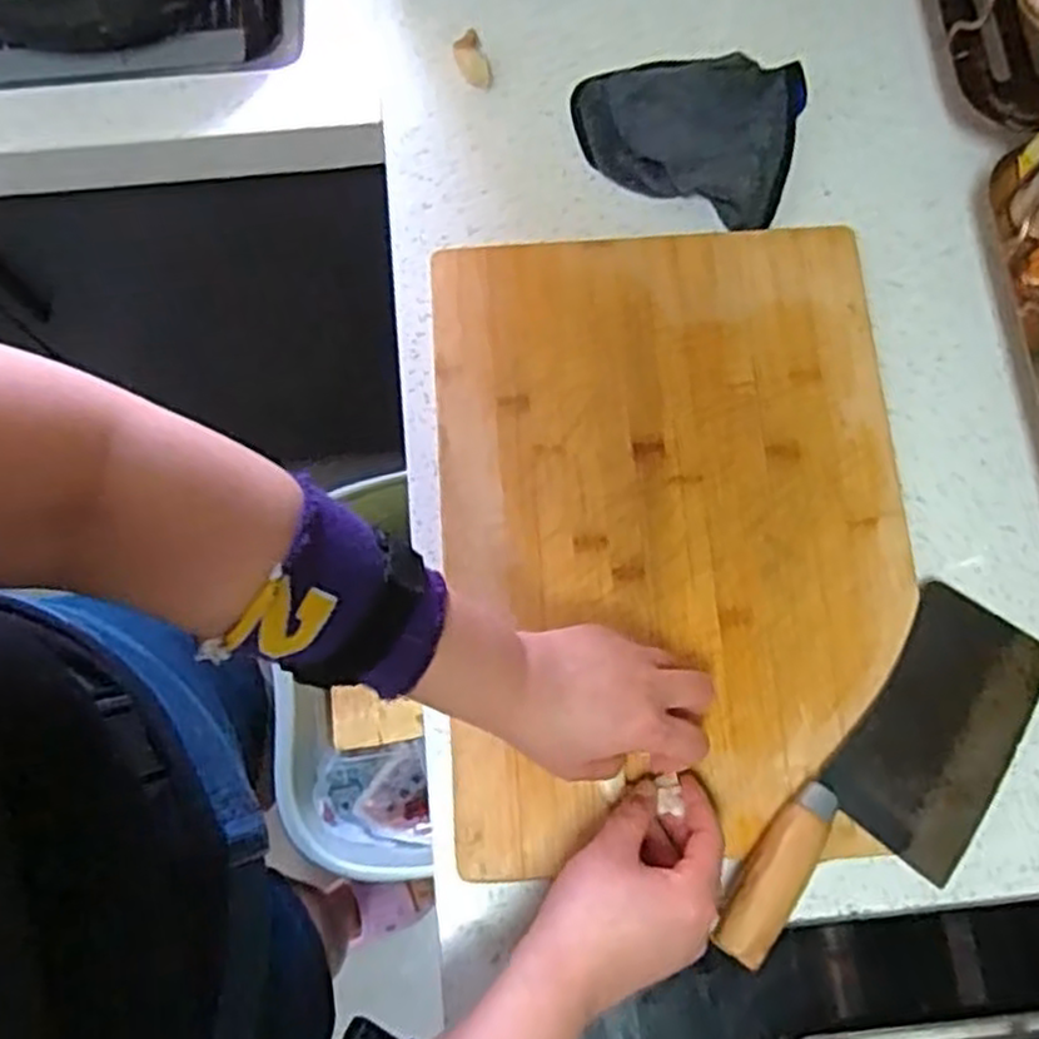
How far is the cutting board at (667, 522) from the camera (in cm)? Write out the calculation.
Opposite edges: (732, 233), (732, 858)
True span ≈ 40.5 cm
Span in the image = 858 - 233 = 625 px
Focal length ≈ 870 px
Depth = focal length * true span / span in the image = 870 * 40.5 / 625 = 56.4 cm
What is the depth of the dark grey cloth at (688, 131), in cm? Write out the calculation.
Opposite edges: (570, 106), (806, 106)
True span ≈ 17.1 cm
Span in the image = 806 - 570 = 236 px
Depth = focal length * true span / span in the image = 870 * 17.1 / 236 = 63.0 cm
